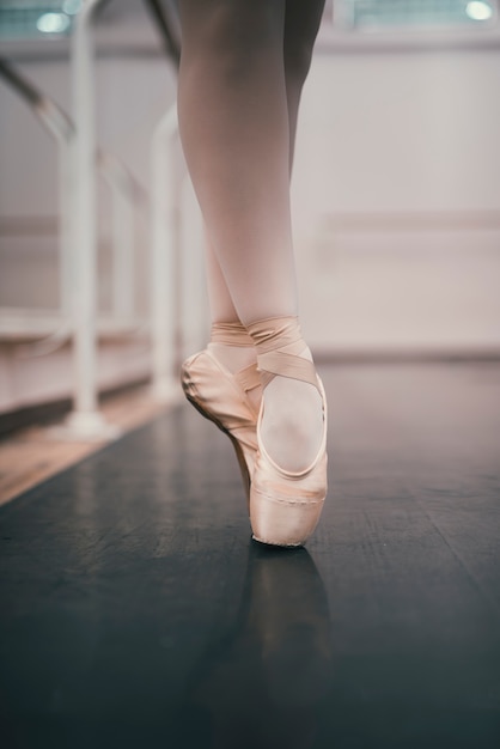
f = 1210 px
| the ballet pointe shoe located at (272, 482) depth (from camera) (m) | 1.26 |
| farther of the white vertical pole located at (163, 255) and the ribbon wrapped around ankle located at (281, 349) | white vertical pole |
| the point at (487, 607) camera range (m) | 1.09 |
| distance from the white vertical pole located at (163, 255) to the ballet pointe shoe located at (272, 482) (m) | 2.42 |
